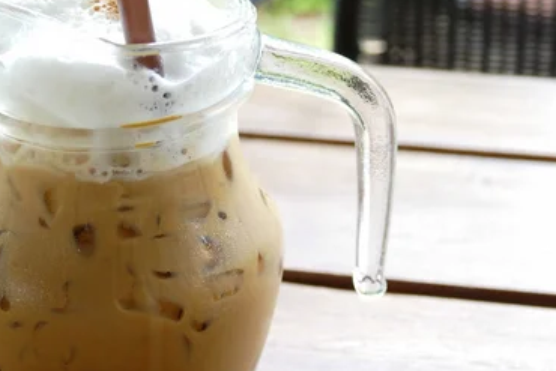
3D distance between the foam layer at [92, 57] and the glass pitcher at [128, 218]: 42 mm
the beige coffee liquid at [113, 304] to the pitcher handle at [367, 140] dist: 90 mm
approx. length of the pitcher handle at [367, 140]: 71 mm
